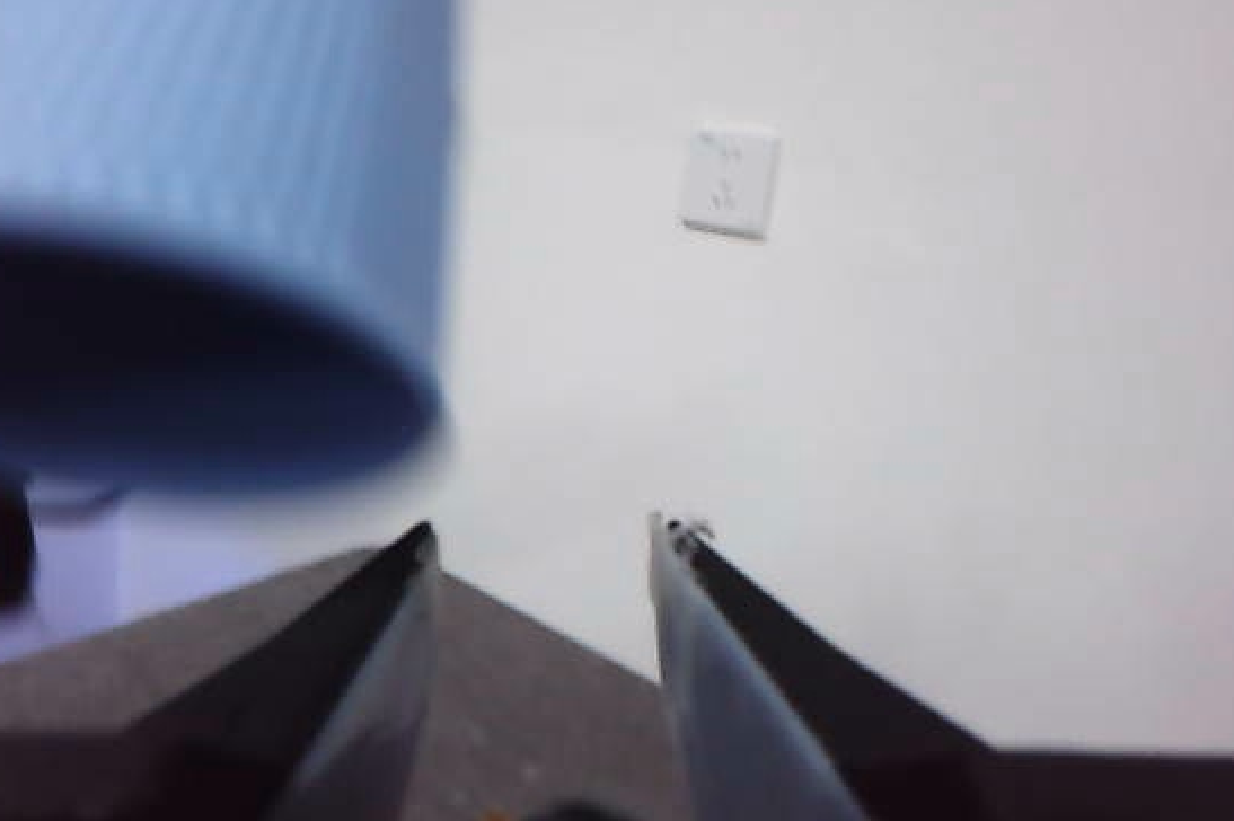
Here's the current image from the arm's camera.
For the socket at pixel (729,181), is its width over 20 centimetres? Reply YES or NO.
NO.
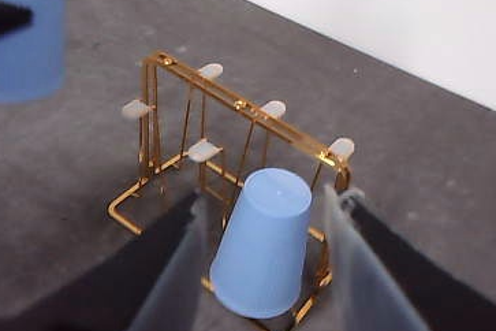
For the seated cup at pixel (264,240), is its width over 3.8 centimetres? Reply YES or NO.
YES.
